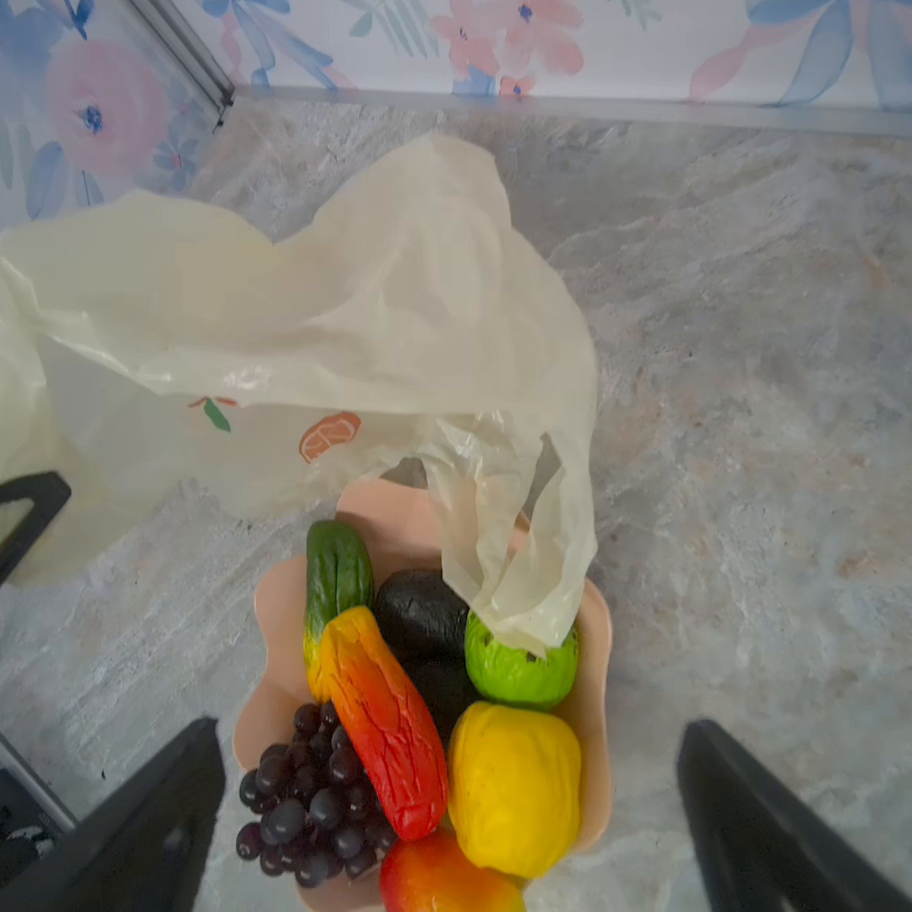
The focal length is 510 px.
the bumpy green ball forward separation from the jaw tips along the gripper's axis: 13 cm
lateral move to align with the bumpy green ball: right: 3 cm
